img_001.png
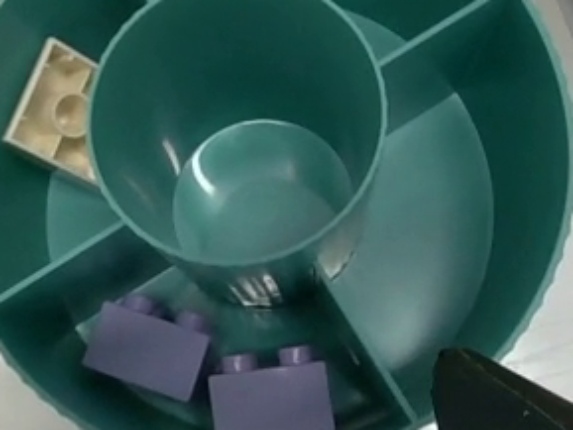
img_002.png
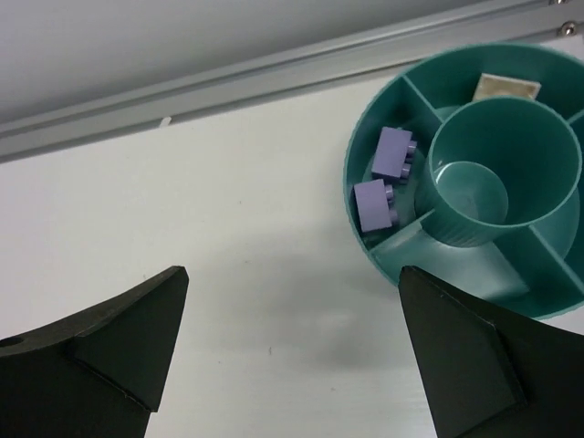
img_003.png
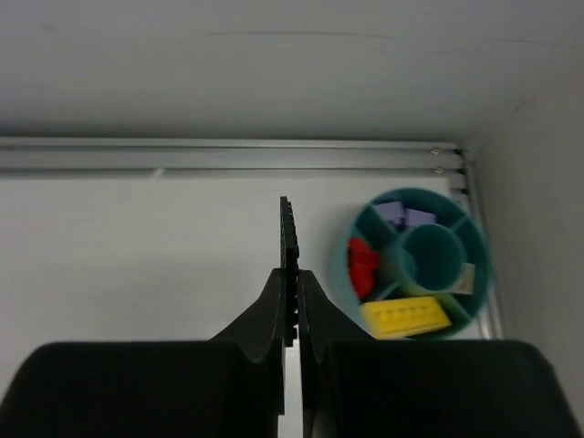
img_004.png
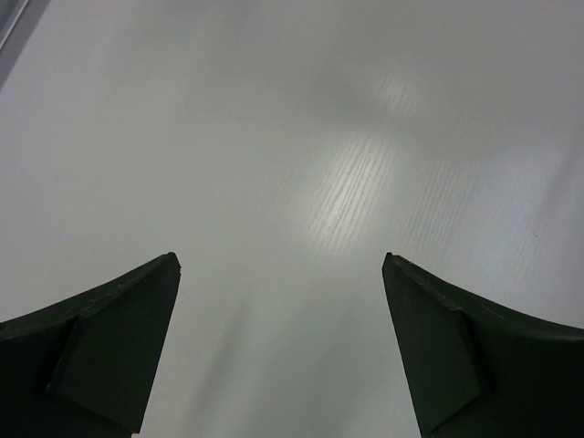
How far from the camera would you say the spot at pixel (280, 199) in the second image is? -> 30.8 cm
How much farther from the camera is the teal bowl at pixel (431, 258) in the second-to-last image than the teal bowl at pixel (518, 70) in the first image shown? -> 15.9 cm
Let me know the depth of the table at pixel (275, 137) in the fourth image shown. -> 35.9 cm
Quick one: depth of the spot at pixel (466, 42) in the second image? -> 30.9 cm
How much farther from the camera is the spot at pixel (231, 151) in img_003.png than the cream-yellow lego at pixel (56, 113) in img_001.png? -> 23.9 cm
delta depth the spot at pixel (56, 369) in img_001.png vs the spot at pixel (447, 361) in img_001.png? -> 4.9 cm
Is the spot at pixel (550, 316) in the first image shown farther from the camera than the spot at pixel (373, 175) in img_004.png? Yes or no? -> No
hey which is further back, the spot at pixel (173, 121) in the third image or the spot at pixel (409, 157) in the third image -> The spot at pixel (409, 157) in the third image
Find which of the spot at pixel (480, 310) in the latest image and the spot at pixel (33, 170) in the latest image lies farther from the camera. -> The spot at pixel (33, 170) in the latest image
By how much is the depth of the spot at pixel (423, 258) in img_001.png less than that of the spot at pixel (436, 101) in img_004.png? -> 11.7 cm
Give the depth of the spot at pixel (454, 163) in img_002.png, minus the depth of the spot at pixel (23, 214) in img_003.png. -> -13.1 cm
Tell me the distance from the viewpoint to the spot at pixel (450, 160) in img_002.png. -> 24.9 cm
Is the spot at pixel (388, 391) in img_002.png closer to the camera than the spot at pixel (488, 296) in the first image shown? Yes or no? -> No
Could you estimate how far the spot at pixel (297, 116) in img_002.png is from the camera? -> 31.7 cm
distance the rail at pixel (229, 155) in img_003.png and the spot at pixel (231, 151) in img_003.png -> 0.7 cm
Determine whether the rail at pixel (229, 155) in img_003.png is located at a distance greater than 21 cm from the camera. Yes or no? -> Yes
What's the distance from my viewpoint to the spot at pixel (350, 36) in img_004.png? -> 36.6 cm
